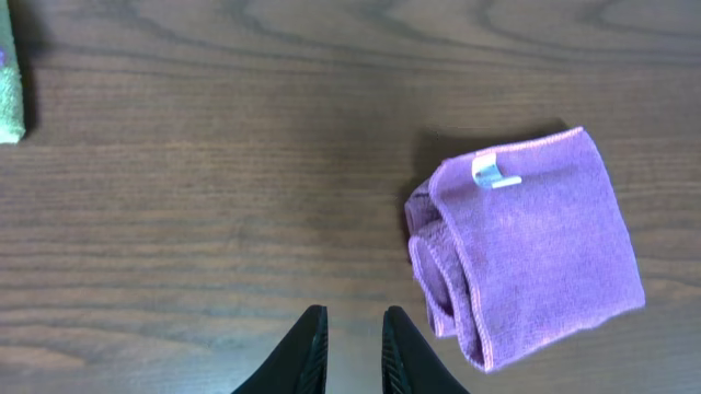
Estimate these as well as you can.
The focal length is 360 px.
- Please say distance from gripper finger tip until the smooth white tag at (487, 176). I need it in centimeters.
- About 16.9 cm.
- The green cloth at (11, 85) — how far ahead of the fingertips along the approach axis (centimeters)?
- About 16.2 cm.
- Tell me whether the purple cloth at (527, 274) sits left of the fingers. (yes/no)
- No.
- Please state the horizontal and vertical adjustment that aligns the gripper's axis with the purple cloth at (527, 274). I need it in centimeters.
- Right: 10.7 cm, then down: 6.5 cm.
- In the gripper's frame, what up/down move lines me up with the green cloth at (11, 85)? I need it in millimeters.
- Up: 37 mm.
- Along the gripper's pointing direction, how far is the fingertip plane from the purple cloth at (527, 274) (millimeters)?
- About 103 mm.
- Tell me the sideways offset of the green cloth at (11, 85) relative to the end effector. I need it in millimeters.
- Left: 218 mm.
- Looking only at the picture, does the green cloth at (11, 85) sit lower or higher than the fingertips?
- Higher.
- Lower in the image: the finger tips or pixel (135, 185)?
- The finger tips.
